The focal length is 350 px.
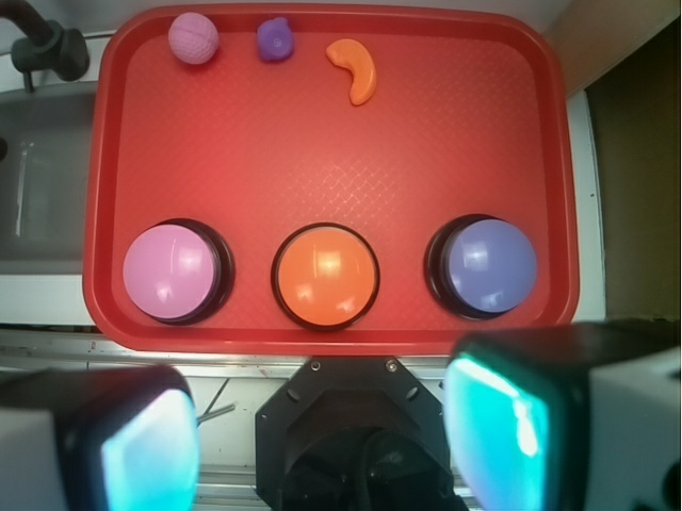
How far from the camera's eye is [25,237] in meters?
0.303

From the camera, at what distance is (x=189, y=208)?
291mm

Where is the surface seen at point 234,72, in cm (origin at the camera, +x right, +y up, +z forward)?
(-7.8, 16.5, 30.2)

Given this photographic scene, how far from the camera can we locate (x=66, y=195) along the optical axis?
0.305 m

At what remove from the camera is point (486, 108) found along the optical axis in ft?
1.012

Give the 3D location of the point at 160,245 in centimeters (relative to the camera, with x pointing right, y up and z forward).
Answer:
(-12.2, 1.1, 25.9)

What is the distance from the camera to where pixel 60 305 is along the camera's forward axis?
0.972 ft

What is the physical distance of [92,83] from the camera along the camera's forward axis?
311 millimetres

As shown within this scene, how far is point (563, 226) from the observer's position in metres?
0.289

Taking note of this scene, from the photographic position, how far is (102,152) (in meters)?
0.281

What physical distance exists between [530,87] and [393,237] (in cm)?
19.5

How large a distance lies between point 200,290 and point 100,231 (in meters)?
0.105

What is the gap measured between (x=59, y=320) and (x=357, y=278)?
26.3 centimetres

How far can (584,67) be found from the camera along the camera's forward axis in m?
0.271

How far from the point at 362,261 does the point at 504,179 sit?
156 mm

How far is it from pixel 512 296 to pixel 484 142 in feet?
0.456

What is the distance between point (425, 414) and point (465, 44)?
0.325m

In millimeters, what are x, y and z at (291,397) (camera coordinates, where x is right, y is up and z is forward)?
(-24, -102, 260)
